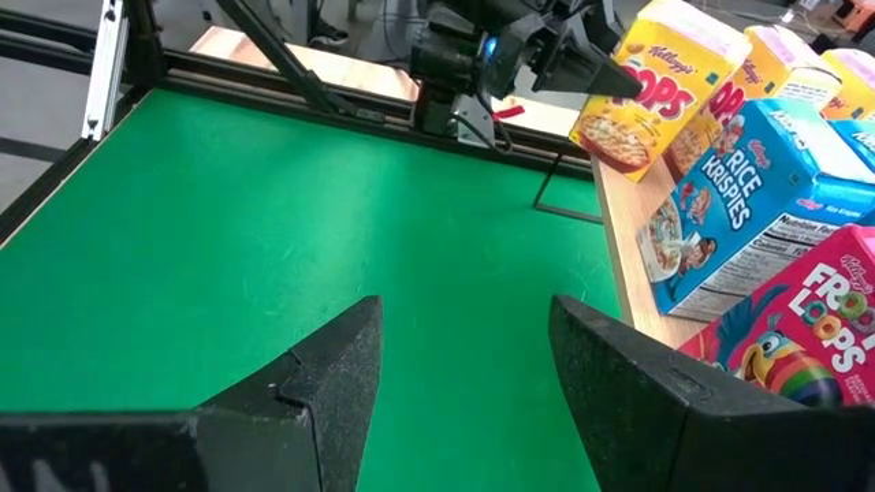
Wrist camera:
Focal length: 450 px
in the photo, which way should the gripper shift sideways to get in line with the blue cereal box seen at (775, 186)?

Right

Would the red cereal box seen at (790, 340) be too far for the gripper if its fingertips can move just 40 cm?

No

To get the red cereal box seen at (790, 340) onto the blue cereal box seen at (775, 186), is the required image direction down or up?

Up

